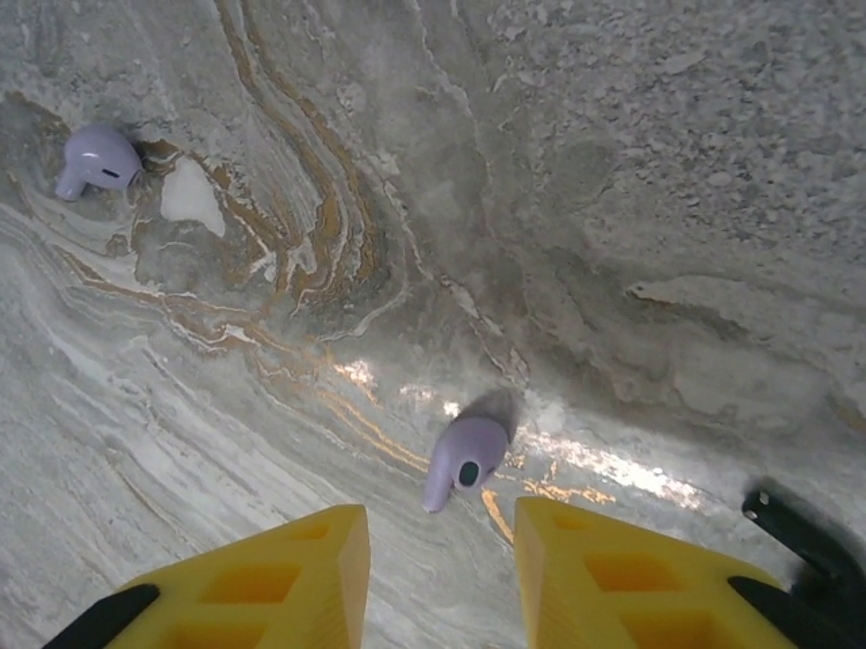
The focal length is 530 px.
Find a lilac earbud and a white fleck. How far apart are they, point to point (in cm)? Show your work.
Lilac earbud: at (103, 161), depth ≈ 13.0 cm
White fleck: at (187, 192), depth ≈ 13.5 cm
Offset in the image plane ≈ 2.0 cm
Depth offset = 13.5 - 13.0 = 0.5 cm
Straight-line distance = sqrt(offset in the image plane^2 + depth offset^2) = sqrt(2.0^2 + 0.5^2) = 2.1 cm
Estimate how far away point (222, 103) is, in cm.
12.3
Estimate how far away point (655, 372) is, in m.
0.10
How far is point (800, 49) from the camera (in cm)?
8.1
